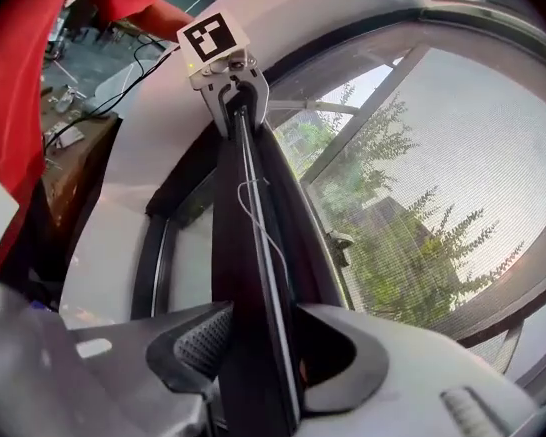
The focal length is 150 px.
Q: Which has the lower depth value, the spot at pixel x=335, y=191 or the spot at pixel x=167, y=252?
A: The spot at pixel x=335, y=191.
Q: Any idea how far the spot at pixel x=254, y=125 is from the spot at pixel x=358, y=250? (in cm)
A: 41.5 cm.
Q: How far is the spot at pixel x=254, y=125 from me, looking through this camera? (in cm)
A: 22.8 cm.
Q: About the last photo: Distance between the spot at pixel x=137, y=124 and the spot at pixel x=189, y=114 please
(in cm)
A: 18.2 cm.
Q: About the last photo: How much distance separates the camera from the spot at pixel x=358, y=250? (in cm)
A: 41.2 cm.
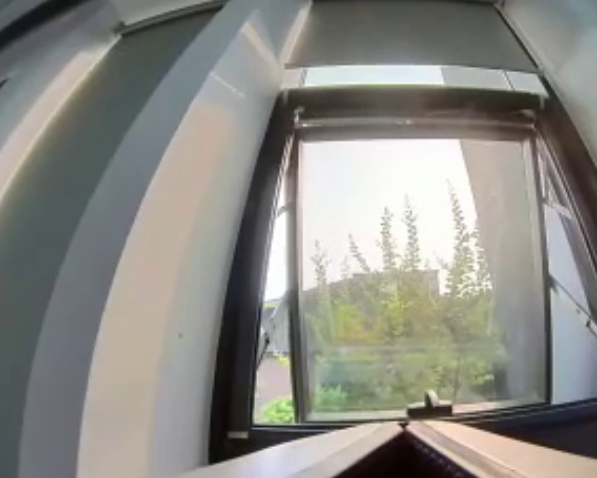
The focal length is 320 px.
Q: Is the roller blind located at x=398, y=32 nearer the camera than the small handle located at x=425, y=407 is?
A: No.
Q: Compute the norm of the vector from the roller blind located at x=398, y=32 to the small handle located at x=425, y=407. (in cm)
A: 111.9 cm.
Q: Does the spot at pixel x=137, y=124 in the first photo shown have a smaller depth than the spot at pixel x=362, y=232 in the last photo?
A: Yes.
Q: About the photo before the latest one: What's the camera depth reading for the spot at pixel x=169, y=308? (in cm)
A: 50.0 cm.
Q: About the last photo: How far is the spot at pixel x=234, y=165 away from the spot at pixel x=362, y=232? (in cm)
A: 38.6 cm.
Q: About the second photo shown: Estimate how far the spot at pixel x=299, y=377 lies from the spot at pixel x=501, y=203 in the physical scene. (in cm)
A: 72.1 cm.
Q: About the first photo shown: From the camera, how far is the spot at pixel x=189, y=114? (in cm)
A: 37.6 cm.
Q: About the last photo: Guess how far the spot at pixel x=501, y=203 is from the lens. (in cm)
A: 74.3 cm.
